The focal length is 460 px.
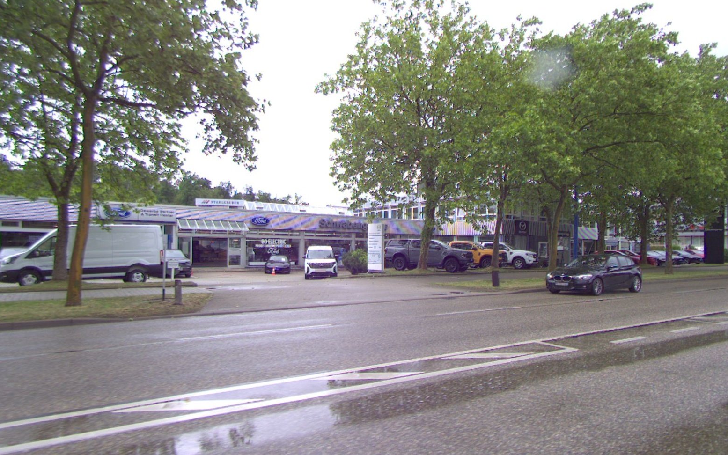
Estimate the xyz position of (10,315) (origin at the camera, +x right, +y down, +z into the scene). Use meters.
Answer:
(-7.17, 1.72, 8.94)

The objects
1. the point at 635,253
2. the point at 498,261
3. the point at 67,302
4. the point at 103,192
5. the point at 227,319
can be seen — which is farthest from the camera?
the point at 635,253

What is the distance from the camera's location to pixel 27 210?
86.4ft

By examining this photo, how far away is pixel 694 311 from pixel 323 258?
1692 cm

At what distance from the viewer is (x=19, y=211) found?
26.1 m

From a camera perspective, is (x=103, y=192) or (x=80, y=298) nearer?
(x=80, y=298)

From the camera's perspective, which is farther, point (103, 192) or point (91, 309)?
point (103, 192)

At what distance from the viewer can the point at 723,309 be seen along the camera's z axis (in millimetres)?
11398

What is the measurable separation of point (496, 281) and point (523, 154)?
16.2 ft

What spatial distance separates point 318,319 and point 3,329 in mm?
5999

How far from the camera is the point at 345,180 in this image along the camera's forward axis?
21473 mm

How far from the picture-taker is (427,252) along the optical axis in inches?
1081

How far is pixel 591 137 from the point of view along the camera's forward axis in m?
19.9

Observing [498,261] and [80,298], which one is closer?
[80,298]

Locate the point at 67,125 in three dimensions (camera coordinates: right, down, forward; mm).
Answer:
(-10661, -3520, 16084)

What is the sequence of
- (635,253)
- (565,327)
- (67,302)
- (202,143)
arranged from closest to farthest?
(565,327) < (67,302) < (202,143) < (635,253)

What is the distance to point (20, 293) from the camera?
41.2 feet

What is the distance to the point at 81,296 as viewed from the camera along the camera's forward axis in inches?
471

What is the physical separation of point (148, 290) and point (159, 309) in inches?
135

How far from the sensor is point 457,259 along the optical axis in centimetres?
2677

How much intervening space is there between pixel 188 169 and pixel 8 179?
632 centimetres

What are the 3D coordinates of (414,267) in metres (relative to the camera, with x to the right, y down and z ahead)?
(2.62, 2.05, 24.60)

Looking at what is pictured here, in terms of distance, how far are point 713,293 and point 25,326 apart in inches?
761
